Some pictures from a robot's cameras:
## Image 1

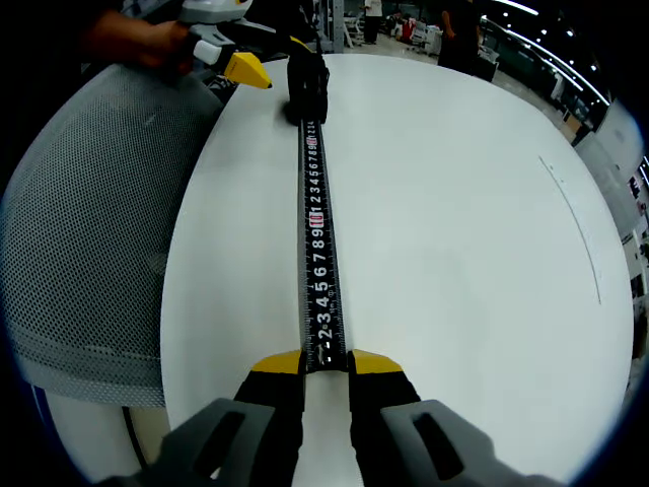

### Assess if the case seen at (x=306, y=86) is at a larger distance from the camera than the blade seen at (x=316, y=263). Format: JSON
{"answer": true}

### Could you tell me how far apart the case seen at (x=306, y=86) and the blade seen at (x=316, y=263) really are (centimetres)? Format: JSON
{"answer_cm": 19.3}

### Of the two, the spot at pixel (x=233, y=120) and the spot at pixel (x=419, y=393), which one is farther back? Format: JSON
{"answer": "spot at pixel (x=233, y=120)"}

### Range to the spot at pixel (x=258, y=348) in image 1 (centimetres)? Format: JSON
{"answer_cm": 13.0}

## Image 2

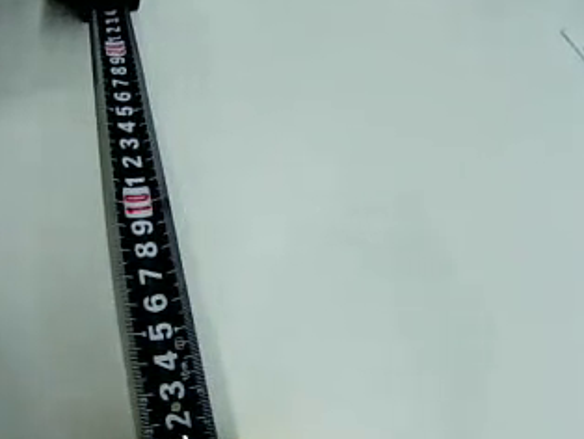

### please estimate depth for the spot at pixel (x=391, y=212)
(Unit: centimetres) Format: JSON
{"answer_cm": 17.0}

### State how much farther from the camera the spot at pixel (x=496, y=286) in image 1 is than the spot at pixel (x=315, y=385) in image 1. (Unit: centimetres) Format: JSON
{"answer_cm": 2.2}

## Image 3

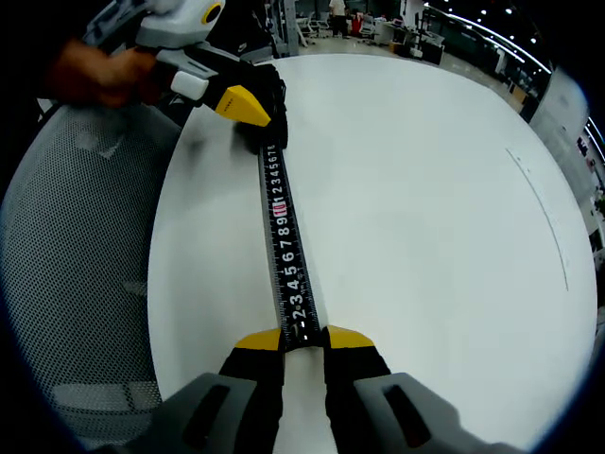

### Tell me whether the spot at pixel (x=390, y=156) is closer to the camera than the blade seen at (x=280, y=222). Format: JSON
{"answer": false}

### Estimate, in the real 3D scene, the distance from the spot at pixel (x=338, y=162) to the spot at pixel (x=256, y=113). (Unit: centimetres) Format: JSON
{"answer_cm": 9.3}

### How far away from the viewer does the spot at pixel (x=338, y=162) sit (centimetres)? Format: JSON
{"answer_cm": 19.1}

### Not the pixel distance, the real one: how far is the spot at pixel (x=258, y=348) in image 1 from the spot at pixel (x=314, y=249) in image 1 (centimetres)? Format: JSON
{"answer_cm": 8.0}

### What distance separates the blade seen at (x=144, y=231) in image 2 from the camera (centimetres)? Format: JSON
{"answer_cm": 13.6}

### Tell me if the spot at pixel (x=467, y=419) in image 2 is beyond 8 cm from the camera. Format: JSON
{"answer": true}

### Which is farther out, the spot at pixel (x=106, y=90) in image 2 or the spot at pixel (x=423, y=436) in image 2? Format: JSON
{"answer": "spot at pixel (x=106, y=90) in image 2"}

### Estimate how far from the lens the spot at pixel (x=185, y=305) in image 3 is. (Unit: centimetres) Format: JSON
{"answer_cm": 13.8}

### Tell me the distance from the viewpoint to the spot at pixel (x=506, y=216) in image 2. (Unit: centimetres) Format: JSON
{"answer_cm": 18.3}

